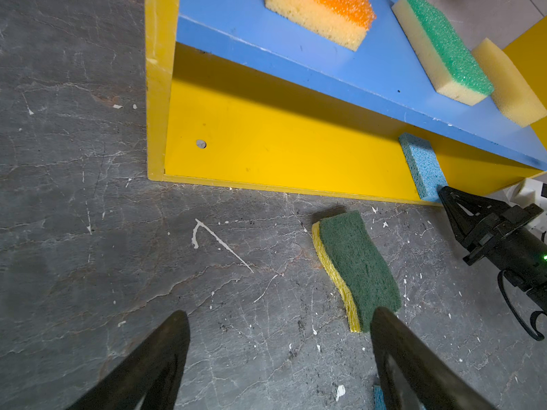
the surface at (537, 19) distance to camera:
45.2 cm
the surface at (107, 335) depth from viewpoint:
16.2 cm
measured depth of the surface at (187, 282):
19.3 cm
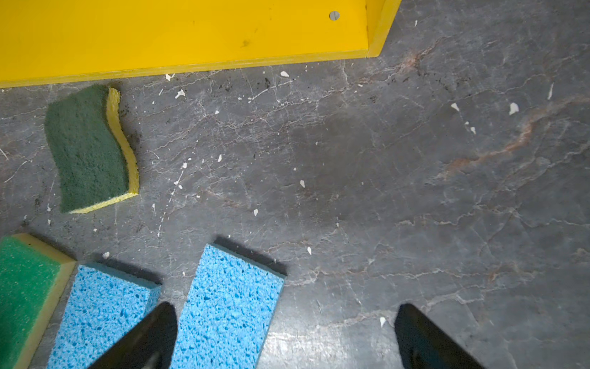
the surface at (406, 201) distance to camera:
21.4 cm
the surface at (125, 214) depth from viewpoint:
23.7 cm
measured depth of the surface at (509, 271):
20.1 cm
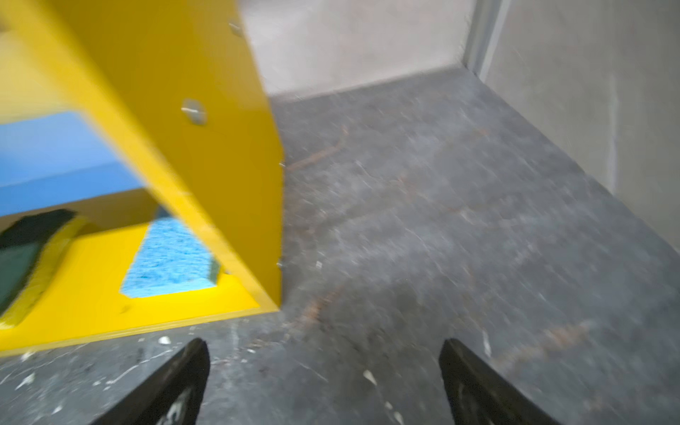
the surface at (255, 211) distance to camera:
17.1 cm
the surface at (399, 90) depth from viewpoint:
37.0 cm
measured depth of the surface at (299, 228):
23.6 cm
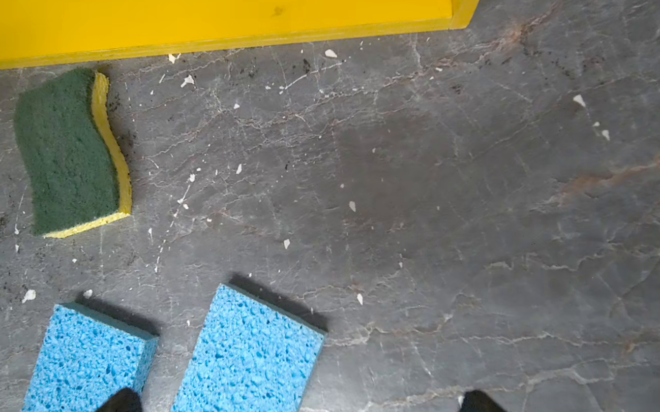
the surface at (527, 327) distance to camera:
21.1 cm
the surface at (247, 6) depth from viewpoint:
24.7 cm
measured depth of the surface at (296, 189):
23.7 cm
